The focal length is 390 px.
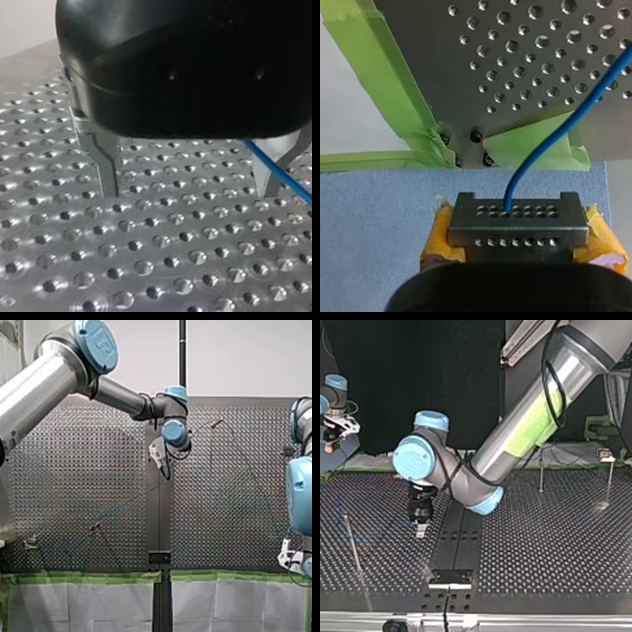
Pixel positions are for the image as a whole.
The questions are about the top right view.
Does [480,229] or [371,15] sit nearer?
[480,229]

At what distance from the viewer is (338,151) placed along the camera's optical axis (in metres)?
0.398

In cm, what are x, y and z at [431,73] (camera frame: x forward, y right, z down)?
(29.3, -3.2, -6.0)

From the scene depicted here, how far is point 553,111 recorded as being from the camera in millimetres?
294

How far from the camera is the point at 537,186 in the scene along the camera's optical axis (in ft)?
1.305

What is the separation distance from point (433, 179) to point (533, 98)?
164 millimetres

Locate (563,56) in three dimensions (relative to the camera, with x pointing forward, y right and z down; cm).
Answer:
(25.7, 5.8, -6.6)

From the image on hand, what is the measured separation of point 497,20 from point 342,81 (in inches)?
5.42

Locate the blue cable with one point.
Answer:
[571,121]

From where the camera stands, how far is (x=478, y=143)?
339 mm

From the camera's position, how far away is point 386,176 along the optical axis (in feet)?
1.378

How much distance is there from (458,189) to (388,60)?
16.5cm

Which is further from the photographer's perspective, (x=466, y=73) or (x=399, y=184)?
(x=399, y=184)

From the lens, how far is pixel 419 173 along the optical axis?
1.342ft

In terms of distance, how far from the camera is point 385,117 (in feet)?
1.111

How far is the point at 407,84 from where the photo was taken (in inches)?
11.99
